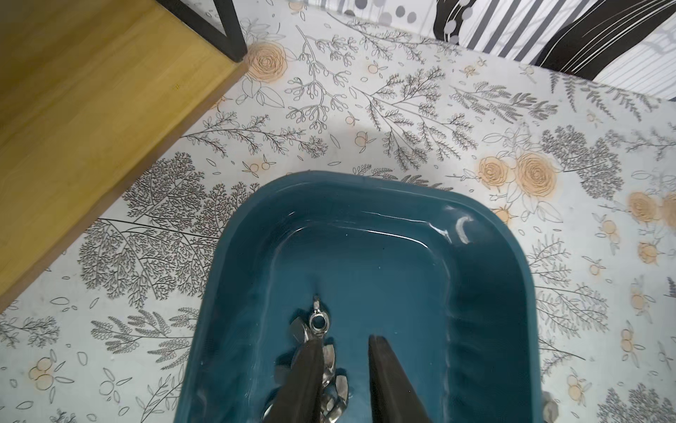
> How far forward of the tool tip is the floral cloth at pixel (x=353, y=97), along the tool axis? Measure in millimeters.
about 163 millimeters
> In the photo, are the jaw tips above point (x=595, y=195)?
no
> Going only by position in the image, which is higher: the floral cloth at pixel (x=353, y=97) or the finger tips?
the floral cloth at pixel (x=353, y=97)
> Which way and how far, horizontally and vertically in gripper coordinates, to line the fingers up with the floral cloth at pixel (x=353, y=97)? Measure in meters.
0.011 meters right / 0.078 meters up
